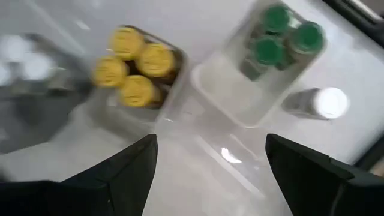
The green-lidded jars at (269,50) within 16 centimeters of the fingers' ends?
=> Nope.
